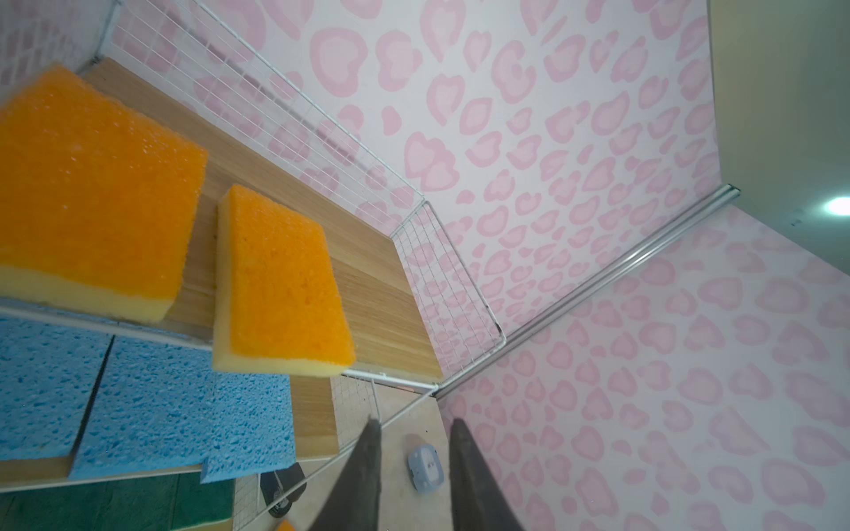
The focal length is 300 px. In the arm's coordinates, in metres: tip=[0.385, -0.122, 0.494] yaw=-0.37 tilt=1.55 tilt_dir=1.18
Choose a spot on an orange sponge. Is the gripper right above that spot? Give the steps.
Orange sponge: at (281, 327)
Spot straight below the gripper: (312, 504)
Error right in the picture ≈ -0.040 m
Error up in the picture ≈ 0.064 m
Picture right, in the arm's axes = (cos(yaw), sin(yaw)) = (cos(-0.37), sin(-0.37)) = (0.932, -0.362)
Picture up, in the arm's axes = (-sin(yaw), cos(yaw)) = (0.362, 0.932)
Move = error right × picture right + error up × picture up = -0.040 × (0.932, -0.362) + 0.064 × (0.362, 0.932) = (-0.014, 0.074) m
Target = tip + move = (0.385, -0.122) + (-0.014, 0.074) = (0.371, -0.048) m
Distance to move = √((-0.014)² + 0.074²) = 0.075 m
Lined up (within 0.02 m)? 0.075 ≥ 0.02, so no
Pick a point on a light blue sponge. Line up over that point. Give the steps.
Light blue sponge: at (152, 412)
Spot straight below the gripper: (312, 504)
Error right in the picture ≈ -0.061 m
Error up in the picture ≈ 0.096 m
Picture right, in the arm's axes = (cos(yaw), sin(yaw)) = (cos(-0.37), sin(-0.37)) = (0.932, -0.362)
Picture up, in the arm's axes = (-sin(yaw), cos(yaw)) = (0.362, 0.932)
Move = error right × picture right + error up × picture up = -0.061 × (0.932, -0.362) + 0.096 × (0.362, 0.932) = (-0.022, 0.112) m
Target = tip + move = (0.385, -0.122) + (-0.022, 0.112) = (0.363, -0.010) m
Distance to move = √((-0.022)² + 0.112²) = 0.114 m
Lined up before the move (within 0.02 m)? 0.114 ≥ 0.02, so no
